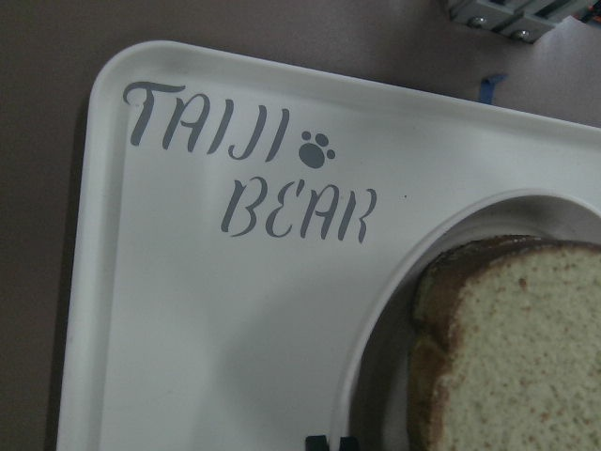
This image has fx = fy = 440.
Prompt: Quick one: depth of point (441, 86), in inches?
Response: Around 10.3 in.

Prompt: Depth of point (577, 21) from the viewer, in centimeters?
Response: Around 30.1 cm.

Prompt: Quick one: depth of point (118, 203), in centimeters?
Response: Around 20.0 cm.

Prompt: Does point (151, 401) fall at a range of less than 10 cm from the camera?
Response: No.

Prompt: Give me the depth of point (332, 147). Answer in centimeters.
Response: Around 23.6 cm.

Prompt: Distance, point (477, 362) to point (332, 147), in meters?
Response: Around 0.135 m.

